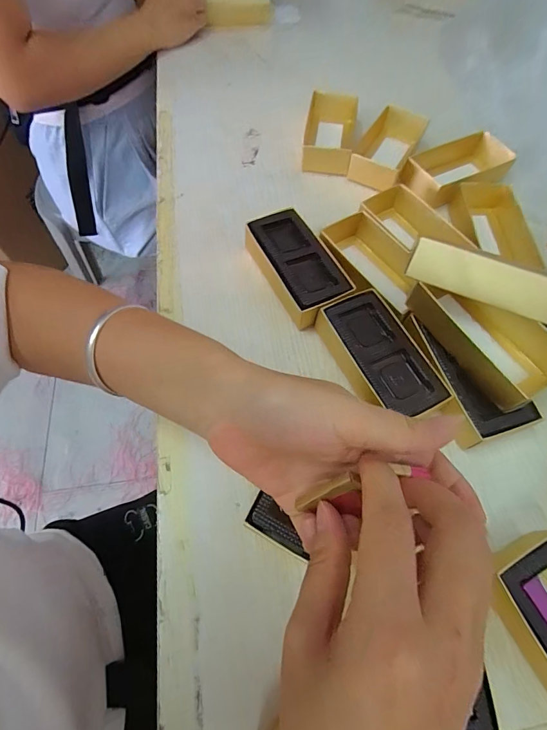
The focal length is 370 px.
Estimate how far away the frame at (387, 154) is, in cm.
43.5
